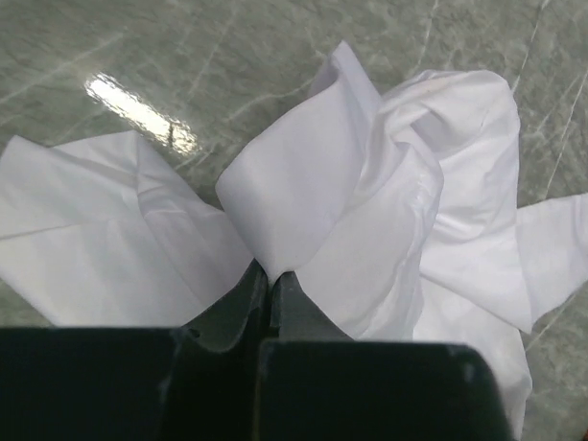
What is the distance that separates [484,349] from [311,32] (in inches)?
15.04

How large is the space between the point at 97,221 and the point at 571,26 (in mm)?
537

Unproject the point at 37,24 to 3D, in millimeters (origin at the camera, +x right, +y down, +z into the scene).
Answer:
(-172, -132, 248)

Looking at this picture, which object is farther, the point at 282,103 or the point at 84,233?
the point at 282,103

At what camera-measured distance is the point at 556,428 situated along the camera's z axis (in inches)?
20.05

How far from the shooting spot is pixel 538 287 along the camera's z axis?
446 mm

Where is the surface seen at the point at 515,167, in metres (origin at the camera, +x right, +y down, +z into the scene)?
(0.224, -0.054, 0.378)

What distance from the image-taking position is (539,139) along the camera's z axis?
17.02 inches

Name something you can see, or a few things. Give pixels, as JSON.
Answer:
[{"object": "white shirt", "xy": [368, 209]}]

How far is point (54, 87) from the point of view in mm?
256

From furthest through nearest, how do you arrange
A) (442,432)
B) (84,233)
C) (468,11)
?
(468,11) → (84,233) → (442,432)

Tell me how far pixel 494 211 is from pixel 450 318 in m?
0.121

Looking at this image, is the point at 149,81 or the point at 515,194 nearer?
the point at 149,81

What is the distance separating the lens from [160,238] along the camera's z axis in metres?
0.284

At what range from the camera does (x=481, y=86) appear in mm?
330

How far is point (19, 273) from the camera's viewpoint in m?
0.258

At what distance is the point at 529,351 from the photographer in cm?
46.9

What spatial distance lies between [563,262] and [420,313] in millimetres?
225
